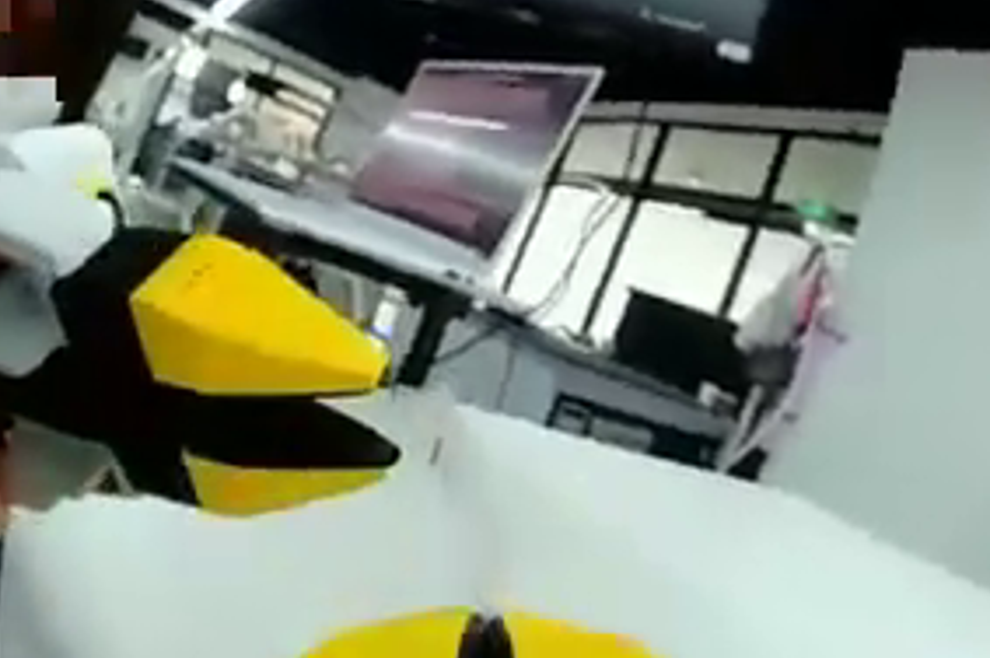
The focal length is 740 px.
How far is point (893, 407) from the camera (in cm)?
250.2
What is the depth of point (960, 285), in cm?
244.0
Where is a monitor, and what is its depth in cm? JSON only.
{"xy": [470, 145], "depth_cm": 84.3}
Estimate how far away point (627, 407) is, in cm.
257.4
